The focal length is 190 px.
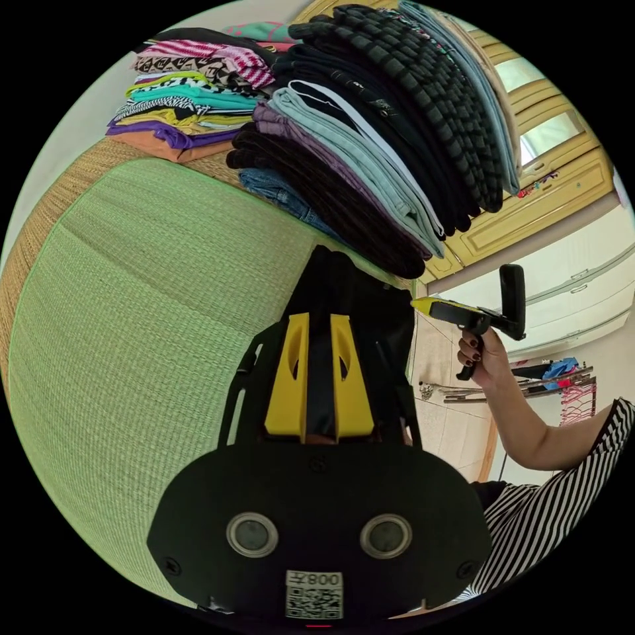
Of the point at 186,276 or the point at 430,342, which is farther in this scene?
the point at 430,342

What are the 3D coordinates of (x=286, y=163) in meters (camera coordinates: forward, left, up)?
(0.199, 0.049, 0.222)

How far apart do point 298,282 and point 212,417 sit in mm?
197

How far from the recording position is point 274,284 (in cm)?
23.4

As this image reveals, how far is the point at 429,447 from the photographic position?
113.4cm

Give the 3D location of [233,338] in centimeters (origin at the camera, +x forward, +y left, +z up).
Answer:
(19.4, 9.8, -1.6)

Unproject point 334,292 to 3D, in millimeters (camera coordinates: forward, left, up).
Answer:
(268, -19, 45)

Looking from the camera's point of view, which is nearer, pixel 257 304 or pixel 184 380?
pixel 184 380

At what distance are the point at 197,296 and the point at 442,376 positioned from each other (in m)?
1.734

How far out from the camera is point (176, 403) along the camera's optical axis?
147 mm

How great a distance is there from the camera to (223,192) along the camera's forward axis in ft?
0.756

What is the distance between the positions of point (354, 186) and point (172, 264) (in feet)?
0.889

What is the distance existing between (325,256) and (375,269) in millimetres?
108

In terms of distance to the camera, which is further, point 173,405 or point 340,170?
point 340,170

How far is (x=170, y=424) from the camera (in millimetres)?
137

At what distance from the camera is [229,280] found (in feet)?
0.681

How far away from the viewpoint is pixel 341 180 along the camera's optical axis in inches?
8.75

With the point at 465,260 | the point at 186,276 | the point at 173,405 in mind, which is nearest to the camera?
the point at 173,405

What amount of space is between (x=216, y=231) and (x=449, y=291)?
1693 mm

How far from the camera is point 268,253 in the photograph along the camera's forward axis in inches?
9.50

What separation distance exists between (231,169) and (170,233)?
0.180 m

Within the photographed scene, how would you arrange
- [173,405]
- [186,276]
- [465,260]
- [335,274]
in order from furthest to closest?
[465,260] > [335,274] > [186,276] > [173,405]

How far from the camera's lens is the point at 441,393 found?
1261 mm
